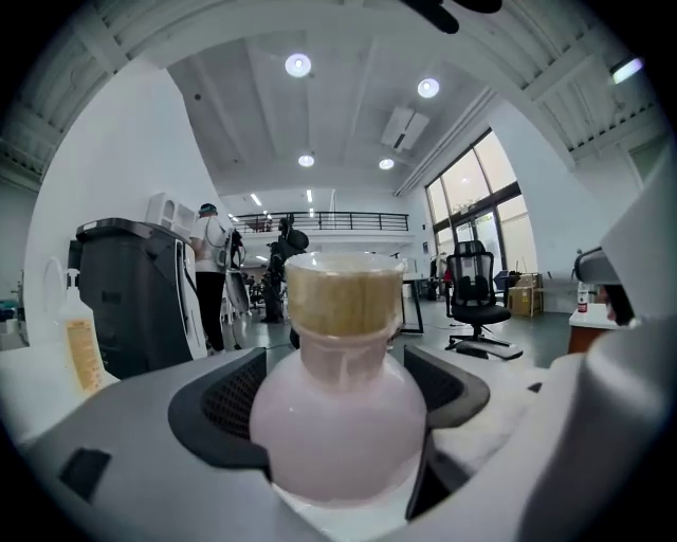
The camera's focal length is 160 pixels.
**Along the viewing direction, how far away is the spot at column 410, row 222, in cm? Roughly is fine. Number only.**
612

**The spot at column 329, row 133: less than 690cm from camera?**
yes

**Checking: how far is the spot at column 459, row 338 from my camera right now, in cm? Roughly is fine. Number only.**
143

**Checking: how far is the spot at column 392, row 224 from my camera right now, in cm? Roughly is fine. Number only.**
628

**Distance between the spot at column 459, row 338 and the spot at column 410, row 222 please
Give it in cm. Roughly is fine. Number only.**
569

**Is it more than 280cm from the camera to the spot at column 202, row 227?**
no

